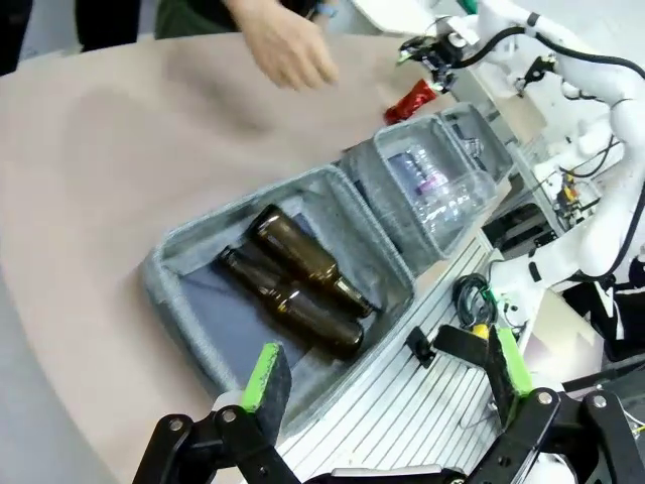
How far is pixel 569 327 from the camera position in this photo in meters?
1.019

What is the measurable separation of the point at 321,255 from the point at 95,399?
30.8cm

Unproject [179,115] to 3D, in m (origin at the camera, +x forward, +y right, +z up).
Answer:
(0.467, -0.201, 0.186)

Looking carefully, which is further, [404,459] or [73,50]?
[73,50]

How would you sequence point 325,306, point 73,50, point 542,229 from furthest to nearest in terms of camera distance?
point 542,229
point 73,50
point 325,306

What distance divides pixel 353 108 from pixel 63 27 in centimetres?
156.7

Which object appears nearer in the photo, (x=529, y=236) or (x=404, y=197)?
(x=404, y=197)

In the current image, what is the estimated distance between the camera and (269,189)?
15.58 inches

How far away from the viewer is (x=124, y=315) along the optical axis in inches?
13.33

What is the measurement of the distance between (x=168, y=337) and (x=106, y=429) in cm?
12.1

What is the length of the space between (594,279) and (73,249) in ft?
3.338

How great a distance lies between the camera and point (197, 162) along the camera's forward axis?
0.457 meters

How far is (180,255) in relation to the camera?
376 millimetres

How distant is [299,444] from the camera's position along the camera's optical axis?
1.674ft

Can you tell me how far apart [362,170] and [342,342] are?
250mm

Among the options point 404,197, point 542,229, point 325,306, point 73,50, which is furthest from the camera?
point 542,229

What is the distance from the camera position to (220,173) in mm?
472

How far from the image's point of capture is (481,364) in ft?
2.071

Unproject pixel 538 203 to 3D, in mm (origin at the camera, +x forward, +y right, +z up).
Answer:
(1811, 1221, 249)

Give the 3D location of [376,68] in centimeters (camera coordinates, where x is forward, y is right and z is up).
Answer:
(83.9, 13.5, 45.1)

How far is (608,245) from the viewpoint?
0.669m

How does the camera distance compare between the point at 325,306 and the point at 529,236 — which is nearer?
the point at 325,306

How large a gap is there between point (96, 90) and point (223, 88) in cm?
20.4
